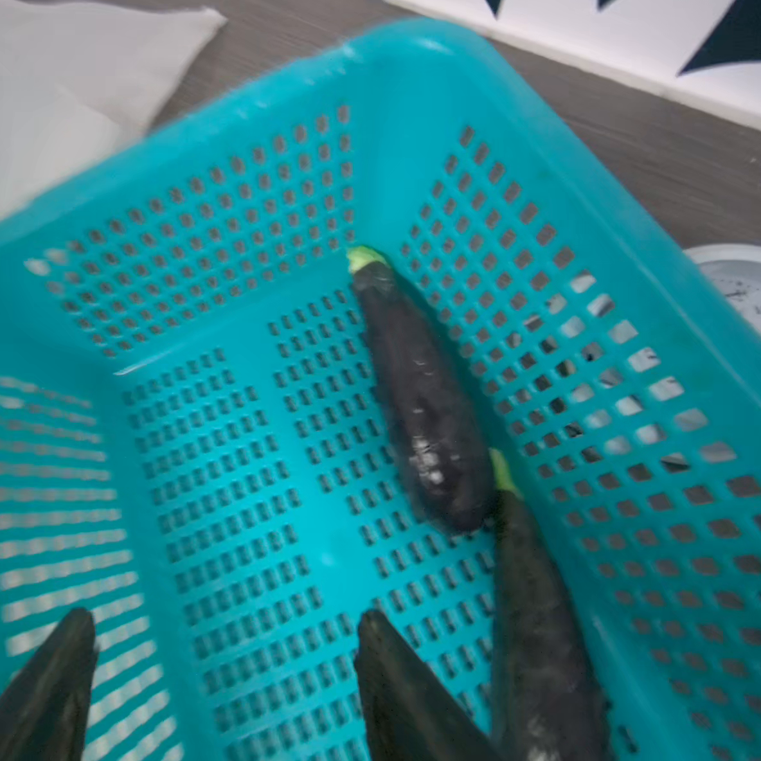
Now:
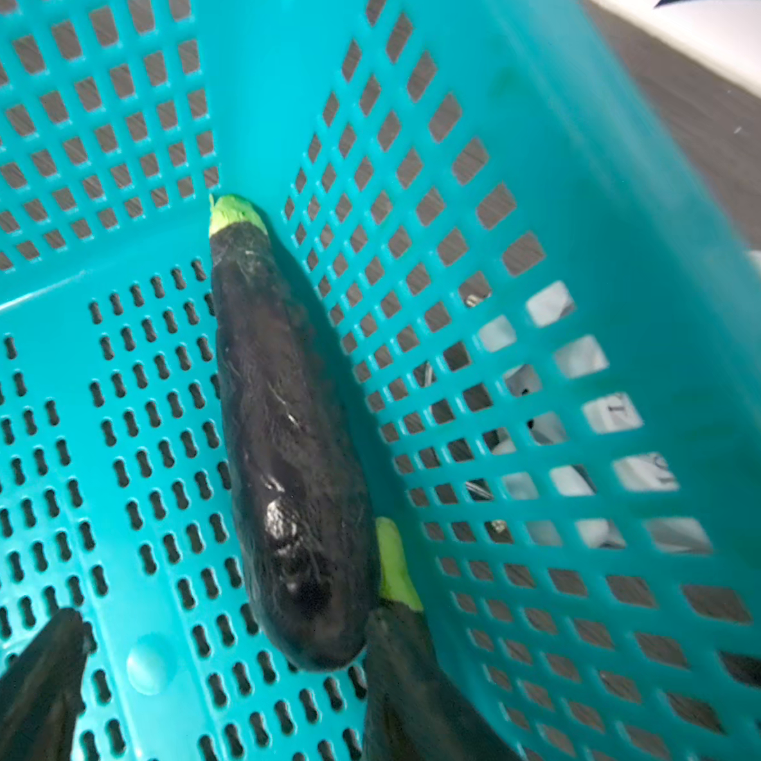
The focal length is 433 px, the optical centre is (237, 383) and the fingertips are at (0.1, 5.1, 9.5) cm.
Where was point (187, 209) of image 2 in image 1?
[332, 257]
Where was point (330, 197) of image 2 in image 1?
[438, 239]
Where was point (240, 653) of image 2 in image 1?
[394, 543]
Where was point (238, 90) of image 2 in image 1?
[373, 182]
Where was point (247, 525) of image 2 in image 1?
[398, 446]
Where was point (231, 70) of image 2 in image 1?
[370, 170]
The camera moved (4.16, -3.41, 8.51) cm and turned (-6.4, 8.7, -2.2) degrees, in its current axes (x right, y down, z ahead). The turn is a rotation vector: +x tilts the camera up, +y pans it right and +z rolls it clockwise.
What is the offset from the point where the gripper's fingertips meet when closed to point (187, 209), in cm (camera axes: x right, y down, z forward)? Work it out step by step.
In image 1: (332, 257)
Lens distortion: small
With the camera's turn undone = (332, 257) rotated by (6.4, -8.7, 2.2) degrees = (273, 209)
Parallax in x = 273 - 187 = 86 px
Pixels from centre = 273 - 237 = 36 px
Depth = (focal length × move right - pixels from centre × move ahead) / parallax = (433 × 4.16 - 36 × 8.51) / 86 = (1801.28 - 306.36) / 86 = 1494.92 / 86 = 17.4 cm
Right of the camera ≈ -2.0 cm
Down from the camera ≈ -6.5 cm
Offset = (right, down, depth) - fingertips = (-2.0, -6.5, 17.4) - (0.1, 5.1, 9.5) = (-2.1, -11.6, 7.9) cm
Would closing now pinch that exact spot? no
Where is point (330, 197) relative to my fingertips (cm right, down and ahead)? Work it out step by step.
In image 1: (438, 239)
Lens distortion: small
With the camera's turn undone = (438, 239) rotated by (6.4, -8.7, 2.2) degrees = (375, 200)
Parallax in x = 375 - 330 = 45 px
Pixels from centre = 375 - 237 = 138 px
Depth = (focal length × move right - pixels from centre × move ahead) / parallax = (433 × 4.16 - 138 × 8.51) / 45 = (1801.28 - 1174.38) / 45 = 626.9 / 45 = 13.9 cm
Right of the camera ≈ 3.0 cm
Down from the camera ≈ -5.6 cm
Offset = (right, down, depth) - fingertips = (3.0, -5.6, 13.9) - (0.1, 5.1, 9.5) = (2.9, -10.7, 4.4) cm
Would closing now pinch that exact spot? no
